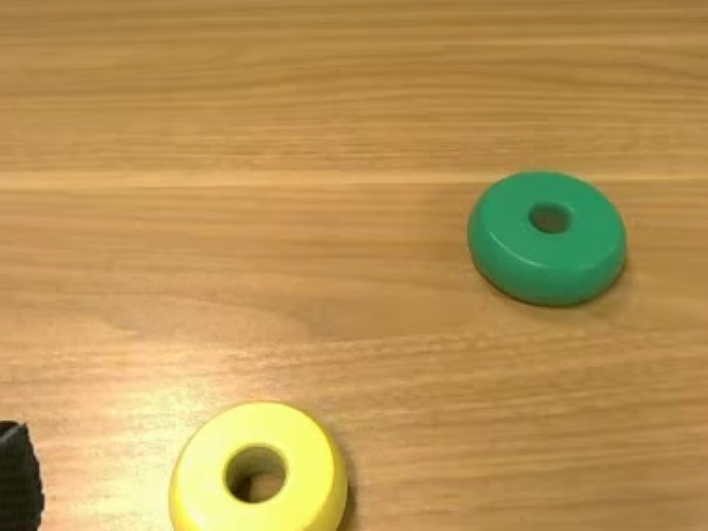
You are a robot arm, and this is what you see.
Measure the straight-line distance from pixel 198,129 to pixel 606,60. Give it in inches. Just the number.
8.2
If you measured from the camera, would pixel 241,202 or pixel 606,60 be closer?
pixel 241,202
Range to pixel 660,10? Give it in inches. Just the number.
15.8
